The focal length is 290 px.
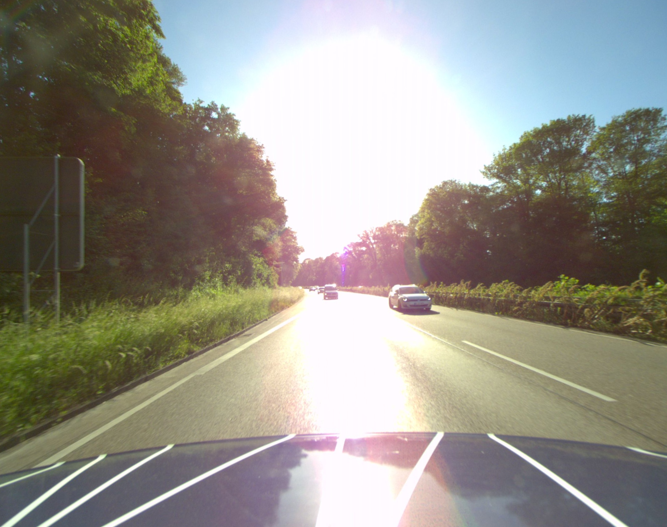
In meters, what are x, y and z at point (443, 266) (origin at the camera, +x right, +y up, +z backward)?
(23.16, -0.84, -59.75)

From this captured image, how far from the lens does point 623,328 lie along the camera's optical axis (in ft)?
23.2

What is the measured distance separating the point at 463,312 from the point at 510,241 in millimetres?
36446

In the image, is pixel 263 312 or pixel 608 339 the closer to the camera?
pixel 608 339

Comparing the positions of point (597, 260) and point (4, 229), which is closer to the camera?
point (4, 229)

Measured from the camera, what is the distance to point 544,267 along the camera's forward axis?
42066mm

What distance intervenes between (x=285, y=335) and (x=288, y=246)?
6281 cm

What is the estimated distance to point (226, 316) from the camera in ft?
31.7

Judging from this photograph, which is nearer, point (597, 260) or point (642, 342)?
point (642, 342)

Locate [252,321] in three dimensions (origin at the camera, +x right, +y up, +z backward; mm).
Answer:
(-3472, -2538, -12355)

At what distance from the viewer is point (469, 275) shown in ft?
185

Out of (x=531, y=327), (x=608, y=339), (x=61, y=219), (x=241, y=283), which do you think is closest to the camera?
(x=61, y=219)

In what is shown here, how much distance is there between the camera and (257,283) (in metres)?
30.0

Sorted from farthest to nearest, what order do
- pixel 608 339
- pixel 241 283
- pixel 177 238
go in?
pixel 241 283
pixel 177 238
pixel 608 339

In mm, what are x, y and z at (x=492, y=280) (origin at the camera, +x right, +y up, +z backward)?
(26945, -2964, -47522)

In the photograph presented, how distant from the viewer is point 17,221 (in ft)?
18.4

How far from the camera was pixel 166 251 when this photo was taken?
14651mm

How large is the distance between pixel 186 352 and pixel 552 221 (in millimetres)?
48423

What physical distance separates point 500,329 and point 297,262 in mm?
60950

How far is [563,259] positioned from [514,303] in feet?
114

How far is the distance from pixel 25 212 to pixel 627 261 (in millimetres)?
43328

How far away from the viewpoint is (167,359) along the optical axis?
20.0 ft

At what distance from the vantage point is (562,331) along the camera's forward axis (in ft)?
28.7
